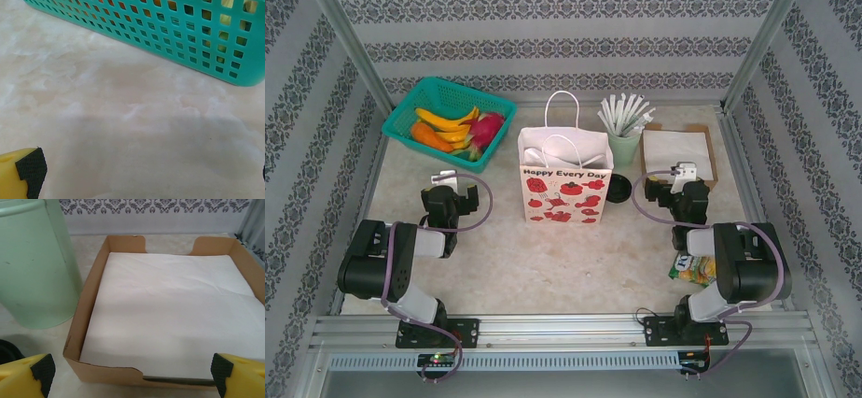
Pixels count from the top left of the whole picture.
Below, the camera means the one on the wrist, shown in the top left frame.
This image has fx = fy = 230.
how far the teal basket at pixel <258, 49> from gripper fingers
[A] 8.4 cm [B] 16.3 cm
[A]
